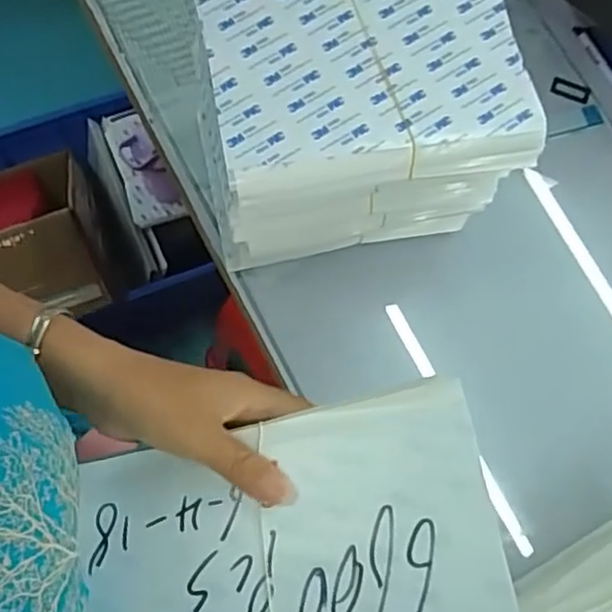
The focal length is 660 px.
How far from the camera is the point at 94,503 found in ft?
1.184

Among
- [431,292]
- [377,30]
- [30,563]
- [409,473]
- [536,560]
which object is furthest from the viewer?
[431,292]

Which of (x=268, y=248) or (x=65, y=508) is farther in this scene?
(x=268, y=248)

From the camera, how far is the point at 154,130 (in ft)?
2.197

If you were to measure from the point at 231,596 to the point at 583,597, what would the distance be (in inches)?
11.65

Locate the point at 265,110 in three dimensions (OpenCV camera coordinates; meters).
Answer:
(-0.029, -0.134, 0.475)

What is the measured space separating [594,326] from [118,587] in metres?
0.471

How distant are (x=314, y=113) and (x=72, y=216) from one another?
0.667 m

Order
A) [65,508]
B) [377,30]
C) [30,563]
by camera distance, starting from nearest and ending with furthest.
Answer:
[30,563], [65,508], [377,30]

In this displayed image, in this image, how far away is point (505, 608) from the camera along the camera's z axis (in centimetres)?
29.9

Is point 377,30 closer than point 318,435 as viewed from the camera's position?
No

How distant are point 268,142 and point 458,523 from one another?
283 millimetres

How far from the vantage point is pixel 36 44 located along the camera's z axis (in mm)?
1691

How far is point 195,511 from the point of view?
13.68 inches

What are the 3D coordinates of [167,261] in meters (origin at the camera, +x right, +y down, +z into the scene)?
(-0.251, -0.076, 1.189)

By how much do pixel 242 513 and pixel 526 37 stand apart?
2.007ft

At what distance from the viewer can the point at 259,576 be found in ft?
1.076

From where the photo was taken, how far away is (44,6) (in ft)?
5.360

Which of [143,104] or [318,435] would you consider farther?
[143,104]

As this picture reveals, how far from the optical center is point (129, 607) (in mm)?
337

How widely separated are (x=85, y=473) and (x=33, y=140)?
3.303 feet

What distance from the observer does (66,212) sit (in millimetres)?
1022

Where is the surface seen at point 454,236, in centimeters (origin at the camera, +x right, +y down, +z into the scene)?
(13.8, -6.3, 63.4)
